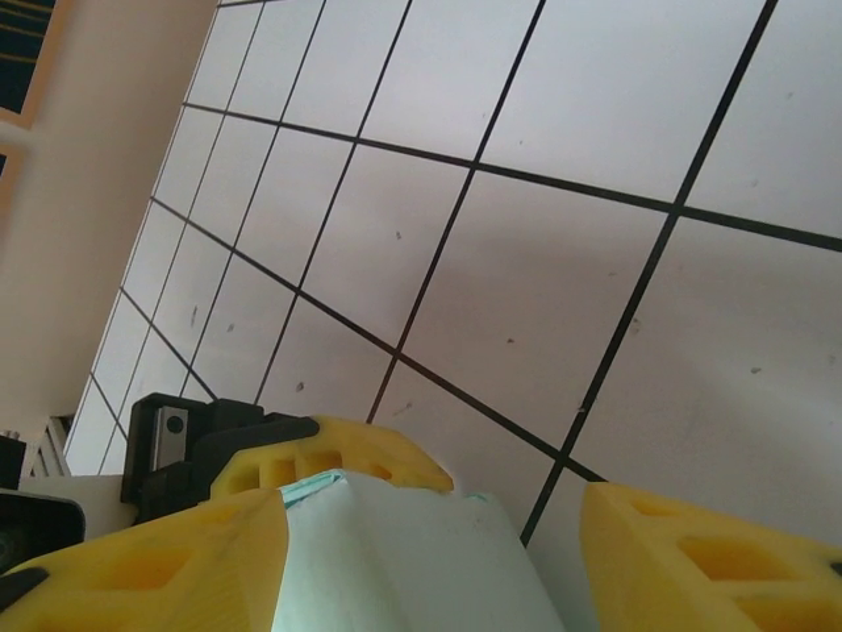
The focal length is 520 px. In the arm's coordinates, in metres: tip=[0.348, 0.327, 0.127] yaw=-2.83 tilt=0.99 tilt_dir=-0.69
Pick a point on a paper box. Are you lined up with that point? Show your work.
Paper box: at (408, 553)
Spot straight below the gripper: (645, 500)
Error right in the image ≈ -0.020 m
Error up in the image ≈ -0.009 m
Image right, in the arm's axes = (cos(yaw), sin(yaw)) = (cos(-2.83), sin(-2.83)) = (-0.952, -0.307)
Image up, in the arm's axes = (-sin(yaw), cos(yaw)) = (0.307, -0.952)
Move = error right * image right + error up * image up = -0.020 * (-0.952, -0.307) + (-0.009) * (0.307, -0.952) = (0.016, 0.015) m
Target = tip + move = (0.348, 0.327) + (0.016, 0.015) = (0.364, 0.342) m
Distance to move = sqrt(0.016^2 + 0.015^2) = 0.022 m
Lined up (within 0.02 m)? 0.022 >= 0.02, so no
